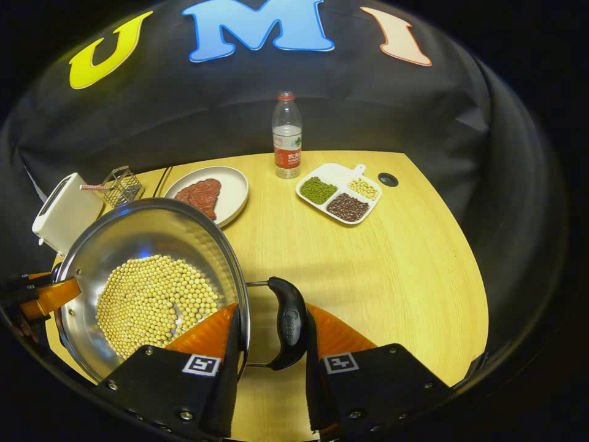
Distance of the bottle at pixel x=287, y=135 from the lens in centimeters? 36.2
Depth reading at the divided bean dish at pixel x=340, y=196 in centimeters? 39.4
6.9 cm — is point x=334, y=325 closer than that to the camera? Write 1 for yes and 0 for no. 0
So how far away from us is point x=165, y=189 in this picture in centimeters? 43.5
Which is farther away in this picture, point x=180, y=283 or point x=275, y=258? point x=275, y=258
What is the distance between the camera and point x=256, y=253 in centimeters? 32.7
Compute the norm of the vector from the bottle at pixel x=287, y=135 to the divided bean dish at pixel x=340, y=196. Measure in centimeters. 17.4
